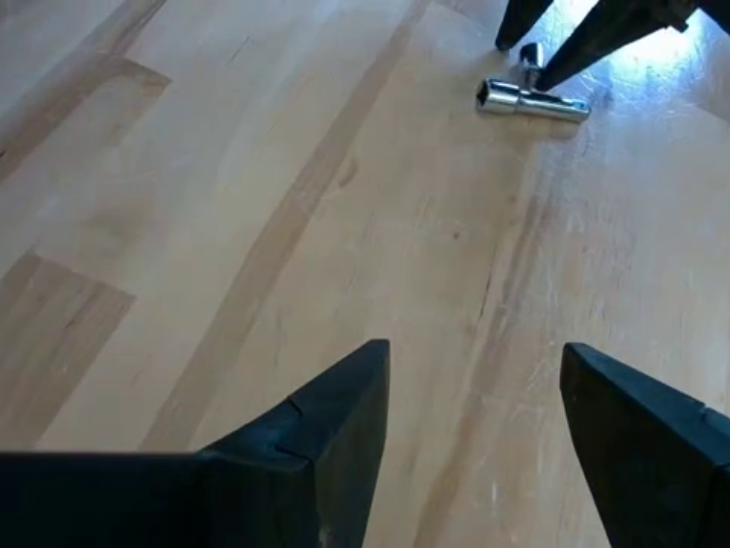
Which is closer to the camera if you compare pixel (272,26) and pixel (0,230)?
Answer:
pixel (0,230)
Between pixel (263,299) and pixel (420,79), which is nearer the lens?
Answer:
pixel (263,299)
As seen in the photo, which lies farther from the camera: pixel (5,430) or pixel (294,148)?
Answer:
pixel (294,148)
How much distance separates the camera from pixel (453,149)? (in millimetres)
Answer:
259
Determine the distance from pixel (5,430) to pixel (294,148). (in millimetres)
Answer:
156
